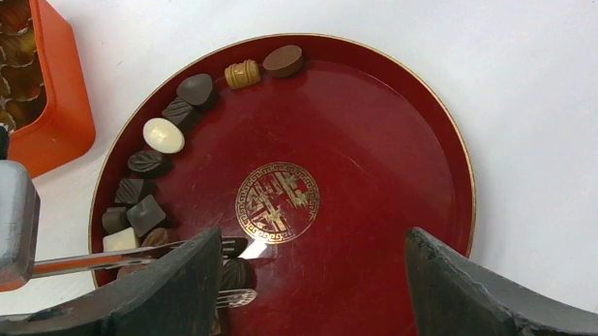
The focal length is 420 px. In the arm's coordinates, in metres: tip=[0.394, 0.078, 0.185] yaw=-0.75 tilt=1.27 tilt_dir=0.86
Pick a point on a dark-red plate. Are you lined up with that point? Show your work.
Dark-red plate: pixel (363, 198)
Going straight down, the gripper lands at: (343, 296)
Gap right in the picture ~ 0.018 m
Gap up in the picture ~ 0.075 m
Picture right, in the arm's axes = (cos(yaw), sin(yaw)) = (cos(-0.75), sin(-0.75)) = (0.732, -0.682)
Picture up, in the arm's axes = (-sin(yaw), cos(yaw)) = (0.682, 0.732)
Move = gap right * picture right + gap up * picture up = 0.018 * (0.732, -0.682) + 0.075 * (0.682, 0.732) = (0.064, 0.043) m
Target = tip + move = (0.394, 0.078) + (0.064, 0.043) = (0.458, 0.121) m
Length of the move = sqrt(0.064**2 + 0.043**2) = 0.077 m
Lined up (within 0.02 m)? 0.077 >= 0.02, so no
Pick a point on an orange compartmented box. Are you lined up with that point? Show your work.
Orange compartmented box: pixel (54, 100)
Going straight down, the gripper lands at: (343, 296)
Gap right in the picture ~ -0.238 m
Gap up in the picture ~ 0.161 m
Picture right, in the arm's axes = (cos(yaw), sin(yaw)) = (cos(-0.75), sin(-0.75)) = (0.732, -0.682)
Picture up, in the arm's axes = (-sin(yaw), cos(yaw)) = (0.682, 0.732)
Move = gap right * picture right + gap up * picture up = -0.238 * (0.732, -0.682) + 0.161 * (0.682, 0.732) = (-0.064, 0.280) m
Target = tip + move = (0.394, 0.078) + (-0.064, 0.280) = (0.330, 0.358) m
Length of the move = sqrt((-0.064)**2 + 0.280**2) = 0.287 m
Lined up (within 0.02 m)? 0.287 >= 0.02, so no
